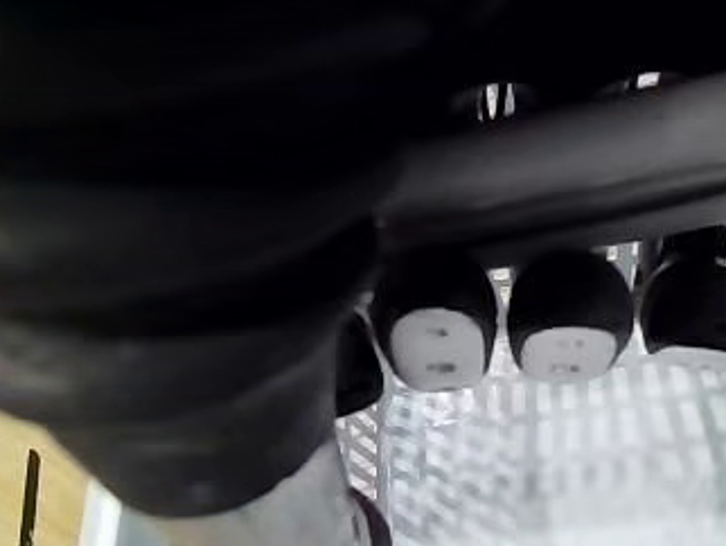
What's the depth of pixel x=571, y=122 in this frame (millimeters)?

77

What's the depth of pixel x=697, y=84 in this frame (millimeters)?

74

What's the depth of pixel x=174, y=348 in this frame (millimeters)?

62

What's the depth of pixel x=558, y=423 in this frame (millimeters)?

361

